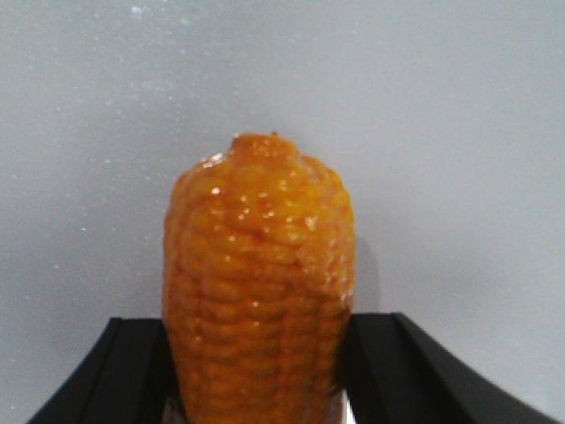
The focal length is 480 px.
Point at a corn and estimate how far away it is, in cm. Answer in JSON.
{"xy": [259, 277], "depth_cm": 9.8}
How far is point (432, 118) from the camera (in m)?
0.15
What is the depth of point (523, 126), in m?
0.14
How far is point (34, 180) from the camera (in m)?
0.16
